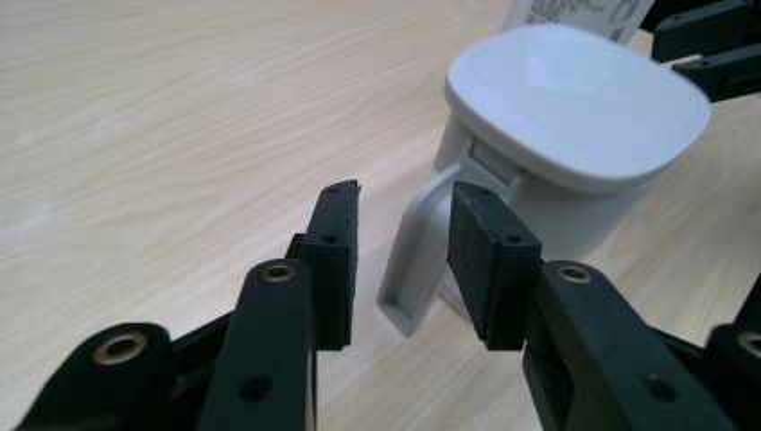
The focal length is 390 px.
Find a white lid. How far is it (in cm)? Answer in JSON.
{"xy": [591, 114], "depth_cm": 12.2}
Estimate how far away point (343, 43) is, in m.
0.358
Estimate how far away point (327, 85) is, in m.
0.314
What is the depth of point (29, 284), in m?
0.185
